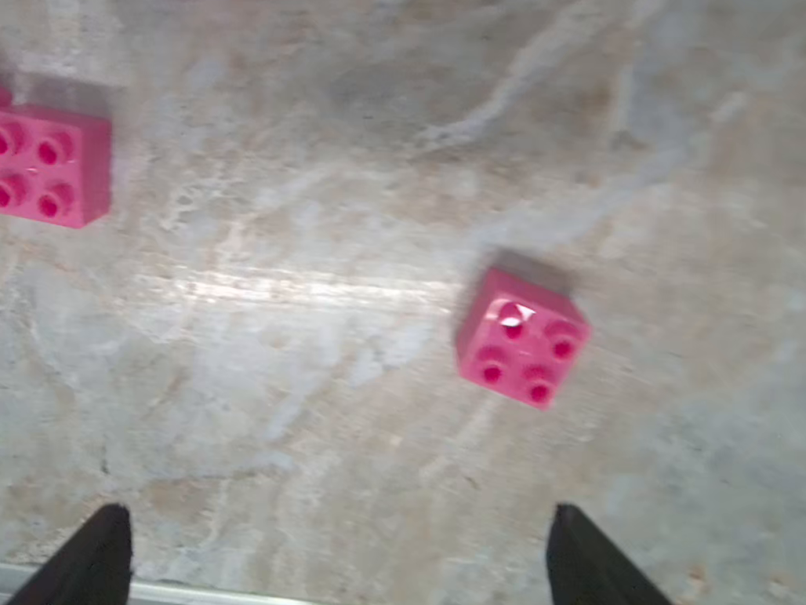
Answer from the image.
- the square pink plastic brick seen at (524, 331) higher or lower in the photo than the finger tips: higher
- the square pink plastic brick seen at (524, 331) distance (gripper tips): 0.09 m
